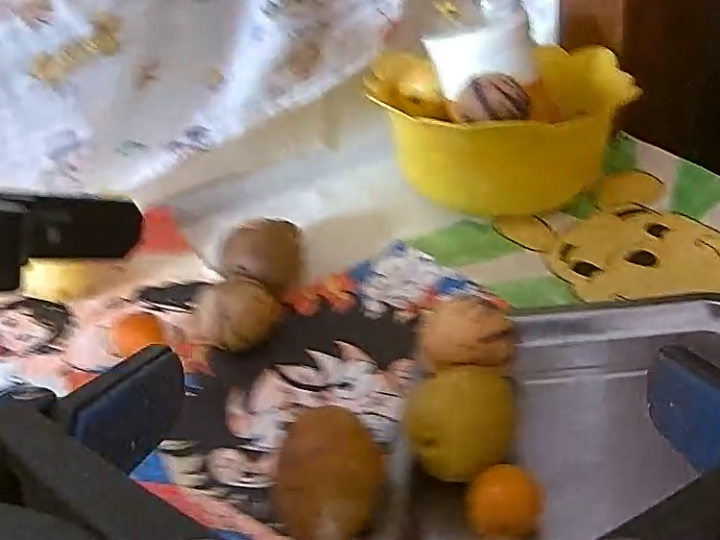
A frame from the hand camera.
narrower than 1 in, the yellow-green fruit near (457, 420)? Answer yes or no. no
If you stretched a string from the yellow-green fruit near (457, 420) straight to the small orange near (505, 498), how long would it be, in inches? ~1.7 in
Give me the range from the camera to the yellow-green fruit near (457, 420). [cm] ~31.0 cm
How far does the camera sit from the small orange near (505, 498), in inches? ~11.3 in
